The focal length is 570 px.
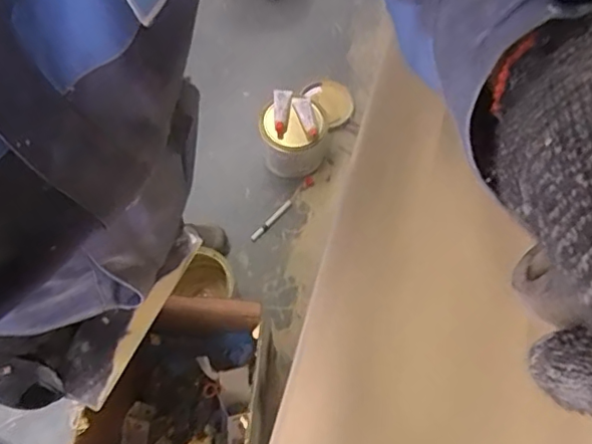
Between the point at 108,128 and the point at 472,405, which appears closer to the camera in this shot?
the point at 472,405

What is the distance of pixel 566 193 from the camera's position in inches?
4.47

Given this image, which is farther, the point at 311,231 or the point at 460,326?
the point at 311,231

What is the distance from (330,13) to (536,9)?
1.705 metres

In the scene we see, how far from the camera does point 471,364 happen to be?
213 mm

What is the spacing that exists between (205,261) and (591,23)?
1.233m

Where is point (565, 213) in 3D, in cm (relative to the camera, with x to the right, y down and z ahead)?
(5.3, -0.2, 11.3)

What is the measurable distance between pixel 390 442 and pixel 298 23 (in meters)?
1.674

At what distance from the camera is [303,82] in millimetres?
1625

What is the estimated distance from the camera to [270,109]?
4.611 feet

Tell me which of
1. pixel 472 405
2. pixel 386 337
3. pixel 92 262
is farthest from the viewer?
pixel 92 262

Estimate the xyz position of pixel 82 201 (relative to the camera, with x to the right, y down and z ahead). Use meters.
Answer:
(-0.109, -0.011, 0.295)

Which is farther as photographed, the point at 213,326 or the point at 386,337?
the point at 213,326

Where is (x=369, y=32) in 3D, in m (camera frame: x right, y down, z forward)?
(0.215, -0.552, 1.676)

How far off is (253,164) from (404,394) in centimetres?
128.3

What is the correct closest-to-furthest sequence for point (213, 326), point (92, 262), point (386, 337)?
point (386, 337), point (92, 262), point (213, 326)

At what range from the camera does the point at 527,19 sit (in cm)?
15.8

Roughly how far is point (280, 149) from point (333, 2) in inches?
25.74

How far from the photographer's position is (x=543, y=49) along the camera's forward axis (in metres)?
0.160

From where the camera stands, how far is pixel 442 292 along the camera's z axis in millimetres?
247

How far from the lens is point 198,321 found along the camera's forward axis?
121.3 cm

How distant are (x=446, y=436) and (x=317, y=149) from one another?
1352 millimetres

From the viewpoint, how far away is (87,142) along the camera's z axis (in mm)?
292
